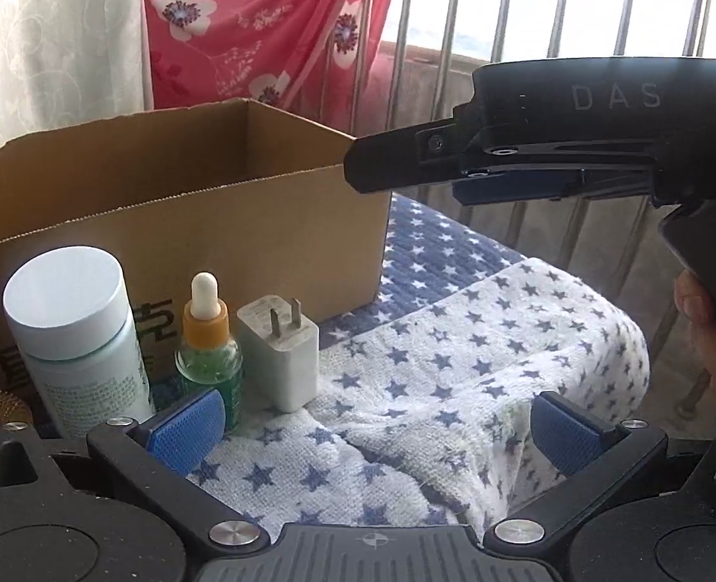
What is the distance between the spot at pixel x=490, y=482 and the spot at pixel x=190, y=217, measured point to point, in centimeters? It comes to 20.1 centimeters.
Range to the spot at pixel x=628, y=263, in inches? Close to 38.5 inches.
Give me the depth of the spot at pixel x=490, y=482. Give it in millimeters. Estimated at 225 millimeters.
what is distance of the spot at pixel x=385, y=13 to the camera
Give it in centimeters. The camera is 122.5 centimeters from the spot at pixel x=385, y=13.
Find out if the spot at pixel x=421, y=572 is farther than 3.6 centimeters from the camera yes
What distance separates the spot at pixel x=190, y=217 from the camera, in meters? Depth: 0.229 meters.
